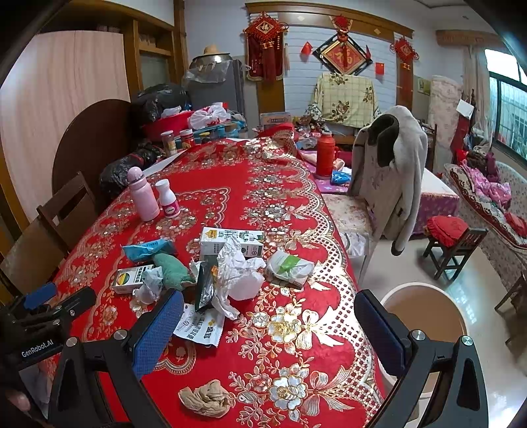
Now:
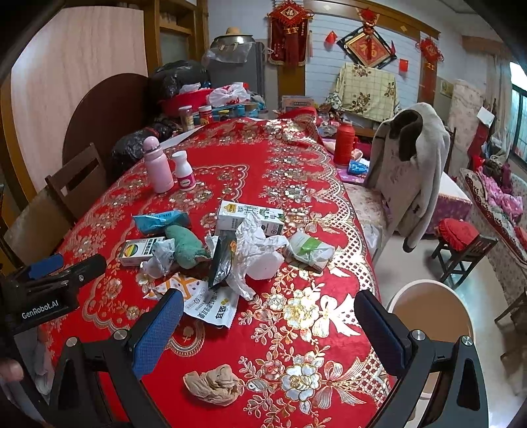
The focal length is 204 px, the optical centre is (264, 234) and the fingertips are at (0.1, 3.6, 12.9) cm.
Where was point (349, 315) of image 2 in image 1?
[331, 326]
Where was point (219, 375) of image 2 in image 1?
[209, 389]
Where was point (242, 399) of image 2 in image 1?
[234, 410]
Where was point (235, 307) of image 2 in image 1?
[221, 327]
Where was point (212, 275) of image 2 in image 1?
[197, 298]
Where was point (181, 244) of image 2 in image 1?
[168, 271]
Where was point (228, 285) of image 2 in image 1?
[214, 307]
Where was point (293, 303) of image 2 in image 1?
[276, 319]
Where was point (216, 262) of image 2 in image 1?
[200, 286]
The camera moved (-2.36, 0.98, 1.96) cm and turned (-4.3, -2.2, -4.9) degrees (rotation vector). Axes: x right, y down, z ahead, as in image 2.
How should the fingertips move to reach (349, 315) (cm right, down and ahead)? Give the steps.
Match in image 1: (331, 326)
Lens distortion: too large to triangulate
Estimated depth: about 26.8 cm
Right of the camera: about 12.6 cm
Down from the camera: about 12.1 cm
From the fingertips = (right, down, depth) - fingertips = (12.6, 12.1, 26.8) - (0.1, 3.6, 12.9) = (12.5, 8.5, 13.9) cm
Between the fingers? no
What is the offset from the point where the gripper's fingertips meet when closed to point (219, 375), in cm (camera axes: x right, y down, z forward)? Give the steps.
Match in image 1: (209, 389)
Lens distortion: too large to triangulate
Estimated depth: about 18.4 cm
Right of the camera: about -5.1 cm
Down from the camera: about 15.8 cm
From the fingertips = (right, down, depth) - fingertips = (-5.1, 15.8, 18.4) - (0.1, 3.6, 12.9) = (-5.2, 12.2, 5.5) cm
Between the fingers? no
